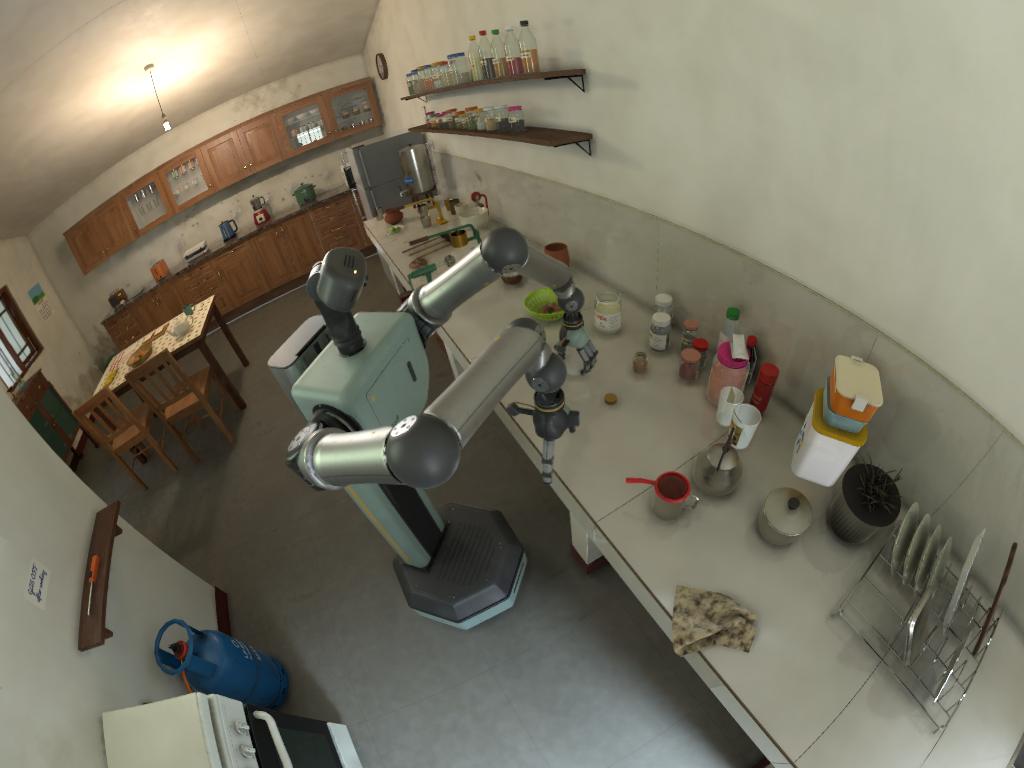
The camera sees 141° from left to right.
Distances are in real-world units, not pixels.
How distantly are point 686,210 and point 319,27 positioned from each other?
379.7 cm

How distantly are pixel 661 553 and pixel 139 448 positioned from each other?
4.295 meters

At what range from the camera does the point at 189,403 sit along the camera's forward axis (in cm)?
232.3

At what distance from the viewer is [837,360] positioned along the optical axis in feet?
2.552

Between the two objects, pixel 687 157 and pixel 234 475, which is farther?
pixel 234 475

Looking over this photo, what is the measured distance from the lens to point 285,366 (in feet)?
2.728

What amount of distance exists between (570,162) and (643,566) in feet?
5.034

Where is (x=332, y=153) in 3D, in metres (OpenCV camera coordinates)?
(-2.153, -2.765, 4.146)

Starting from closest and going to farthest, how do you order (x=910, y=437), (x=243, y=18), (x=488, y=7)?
(x=910, y=437), (x=488, y=7), (x=243, y=18)

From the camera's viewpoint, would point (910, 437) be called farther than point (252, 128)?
No

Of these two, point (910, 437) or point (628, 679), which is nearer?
point (910, 437)

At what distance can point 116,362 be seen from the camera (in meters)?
2.501

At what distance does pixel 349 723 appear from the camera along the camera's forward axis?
1.241 m

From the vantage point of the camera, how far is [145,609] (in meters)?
1.053

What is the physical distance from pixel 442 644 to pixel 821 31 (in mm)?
2323

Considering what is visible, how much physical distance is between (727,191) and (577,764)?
1.976m

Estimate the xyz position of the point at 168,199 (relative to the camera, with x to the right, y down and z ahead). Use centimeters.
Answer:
(-380.7, -204.5, 317.8)

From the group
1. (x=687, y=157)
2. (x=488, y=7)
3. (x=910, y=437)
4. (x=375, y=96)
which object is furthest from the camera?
(x=375, y=96)

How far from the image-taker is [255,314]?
4.217m

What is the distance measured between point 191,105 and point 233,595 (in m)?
4.537

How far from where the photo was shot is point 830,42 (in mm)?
476

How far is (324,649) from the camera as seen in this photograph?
1.504 meters

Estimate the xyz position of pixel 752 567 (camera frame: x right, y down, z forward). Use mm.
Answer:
(552, 421, 781)
